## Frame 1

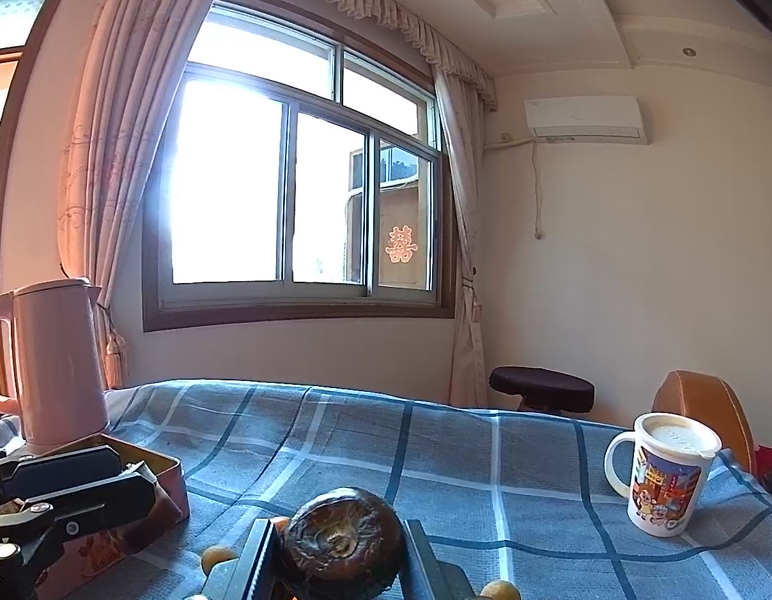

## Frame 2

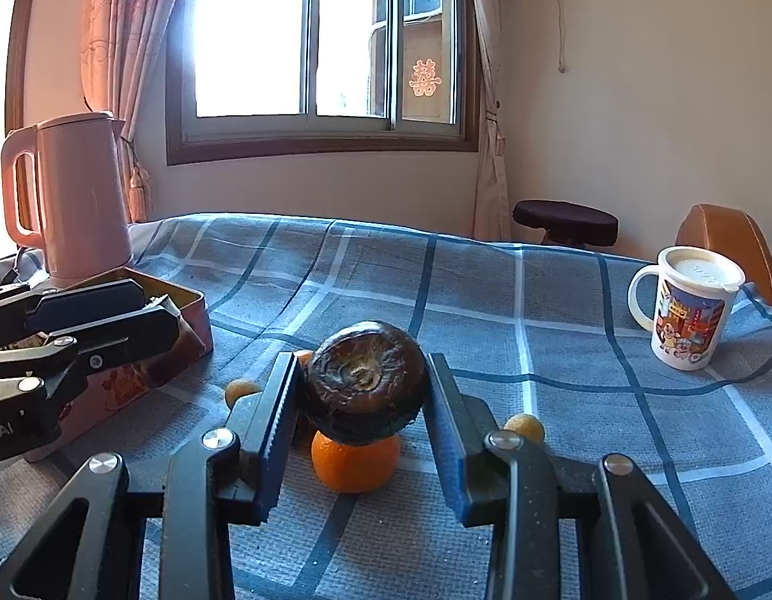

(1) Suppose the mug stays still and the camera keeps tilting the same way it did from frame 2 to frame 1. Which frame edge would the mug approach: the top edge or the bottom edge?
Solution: The bottom edge
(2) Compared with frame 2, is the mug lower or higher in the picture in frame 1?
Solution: Lower
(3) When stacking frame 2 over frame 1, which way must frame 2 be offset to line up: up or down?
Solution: Down
